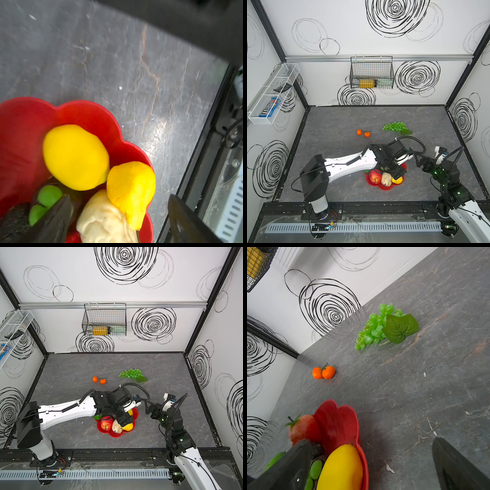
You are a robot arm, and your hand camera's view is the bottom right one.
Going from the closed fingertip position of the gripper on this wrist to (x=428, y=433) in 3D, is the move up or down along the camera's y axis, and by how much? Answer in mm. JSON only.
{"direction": "down", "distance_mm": 36}

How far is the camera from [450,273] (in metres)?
0.31

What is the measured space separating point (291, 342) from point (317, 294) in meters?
0.41

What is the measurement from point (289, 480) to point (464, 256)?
18.11 inches

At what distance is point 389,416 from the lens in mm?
245

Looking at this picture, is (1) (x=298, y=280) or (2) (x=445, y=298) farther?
(1) (x=298, y=280)

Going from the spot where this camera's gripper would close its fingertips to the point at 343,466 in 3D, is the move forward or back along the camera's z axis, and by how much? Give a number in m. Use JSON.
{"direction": "forward", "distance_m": 0.101}

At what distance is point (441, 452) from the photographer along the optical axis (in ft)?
0.27

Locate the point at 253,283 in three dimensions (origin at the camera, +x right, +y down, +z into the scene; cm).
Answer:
(-34.9, -24.3, 41.9)

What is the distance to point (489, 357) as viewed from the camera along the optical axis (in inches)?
7.24

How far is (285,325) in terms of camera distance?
78.9cm

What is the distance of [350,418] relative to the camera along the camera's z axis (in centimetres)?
25.3

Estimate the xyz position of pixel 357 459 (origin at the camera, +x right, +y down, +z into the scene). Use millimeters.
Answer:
(-16, 131, 211)

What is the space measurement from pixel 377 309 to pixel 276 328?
2.203ft

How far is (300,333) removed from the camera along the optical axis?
0.81m

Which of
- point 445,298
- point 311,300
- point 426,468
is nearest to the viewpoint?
point 426,468

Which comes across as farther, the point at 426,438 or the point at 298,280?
the point at 298,280

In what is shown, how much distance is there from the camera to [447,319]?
259 mm

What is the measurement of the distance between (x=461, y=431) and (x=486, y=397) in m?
0.05

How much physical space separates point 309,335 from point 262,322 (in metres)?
0.27

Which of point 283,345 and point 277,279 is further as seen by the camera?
point 283,345

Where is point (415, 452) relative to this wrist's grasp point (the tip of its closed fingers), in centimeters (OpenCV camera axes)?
(6.6, 6.1, 9.7)

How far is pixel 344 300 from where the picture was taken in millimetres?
615

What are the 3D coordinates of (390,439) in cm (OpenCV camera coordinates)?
(3.6, 10.9, 22.4)

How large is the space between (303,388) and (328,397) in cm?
21.8

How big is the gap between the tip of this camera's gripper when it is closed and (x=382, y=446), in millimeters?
152

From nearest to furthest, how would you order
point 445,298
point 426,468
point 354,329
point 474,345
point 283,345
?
point 426,468, point 474,345, point 445,298, point 354,329, point 283,345
